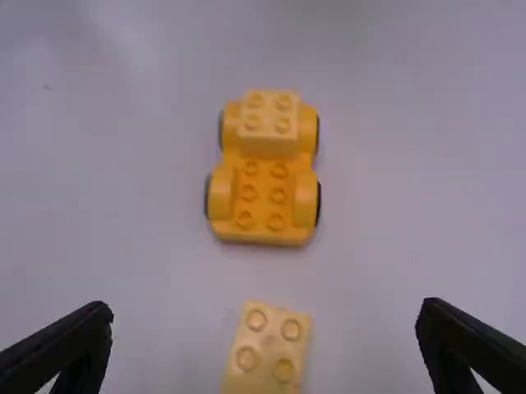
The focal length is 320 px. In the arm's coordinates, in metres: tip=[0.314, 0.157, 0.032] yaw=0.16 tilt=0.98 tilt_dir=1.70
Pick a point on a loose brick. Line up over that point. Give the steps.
Loose brick: pixel (267, 349)
Where the gripper would land: (262, 341)
Gap right in the picture ≈ 0.001 m
Gap up in the picture ≈ -0.003 m
Picture right, in the arm's axes = (cos(yaw), sin(yaw)) = (cos(0.16), sin(0.16)) = (0.987, 0.159)
Picture up, in the arm's axes = (-sin(yaw), cos(yaw)) = (-0.159, 0.987)
Move = gap right × picture right + gap up × picture up = 0.001 × (0.987, 0.159) + (-0.003) × (-0.159, 0.987) = (0.001, -0.003) m
Target = tip + move = (0.314, 0.157) + (0.001, -0.003) = (0.315, 0.154) m
Distance to move = √(0.001² + (-0.003)²) = 0.003 m
Lined up before the move (within 0.02 m)? 0.003 < 0.02, so yes
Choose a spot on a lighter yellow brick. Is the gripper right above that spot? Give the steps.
Lighter yellow brick: pixel (269, 123)
Where the gripper would land: (262, 341)
Gap right in the picture ≈ 0.003 m
Gap up in the picture ≈ 0.108 m
Picture right, in the arm's axes = (cos(yaw), sin(yaw)) = (cos(0.16), sin(0.16)) = (0.987, 0.159)
Picture up, in the arm's axes = (-sin(yaw), cos(yaw)) = (-0.159, 0.987)
Move = gap right × picture right + gap up × picture up = 0.003 × (0.987, 0.159) + 0.108 × (-0.159, 0.987) = (-0.014, 0.107) m
Target = tip + move = (0.314, 0.157) + (-0.014, 0.107) = (0.300, 0.264) m
Distance to move = √((-0.014)² + 0.107²) = 0.108 m
Lined up (within 0.02 m)? 0.108 ≥ 0.02, so no
